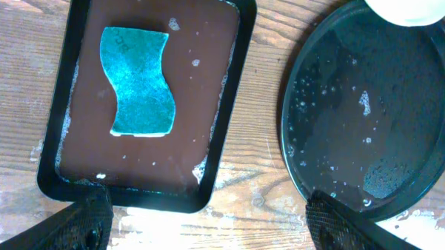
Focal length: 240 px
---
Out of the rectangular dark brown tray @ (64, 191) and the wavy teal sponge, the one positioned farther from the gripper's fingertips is the rectangular dark brown tray.
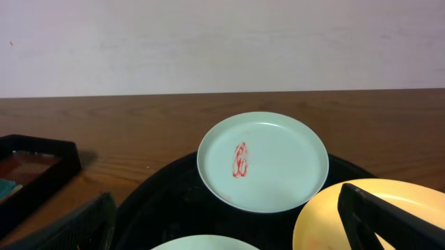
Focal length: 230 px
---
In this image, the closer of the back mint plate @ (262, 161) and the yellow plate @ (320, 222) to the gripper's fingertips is the yellow plate.
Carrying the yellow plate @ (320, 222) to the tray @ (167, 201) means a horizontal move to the left in the frame.
